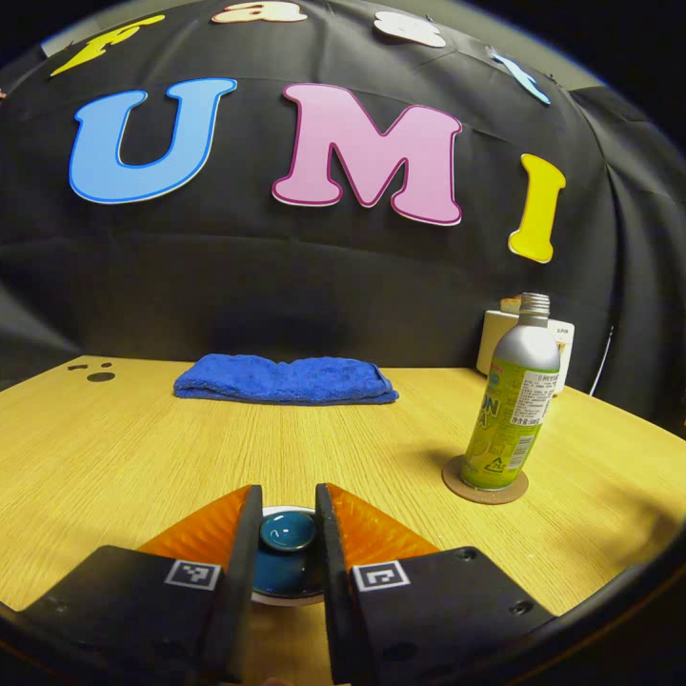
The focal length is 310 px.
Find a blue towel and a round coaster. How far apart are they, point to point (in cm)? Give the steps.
Blue towel: at (226, 377), depth ≈ 48.0 cm
Round coaster: at (479, 496), depth ≈ 20.0 cm
Difference across the image ≈ 28.4 cm
Depth difference = 48.0 - 20.0 = 28.0 cm
Straight-line distance = √(difference across the image² + depth difference²) = √(28.4² + 28.0²) = 39.9 cm
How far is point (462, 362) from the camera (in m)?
0.651
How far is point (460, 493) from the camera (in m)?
0.210
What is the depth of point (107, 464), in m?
0.236
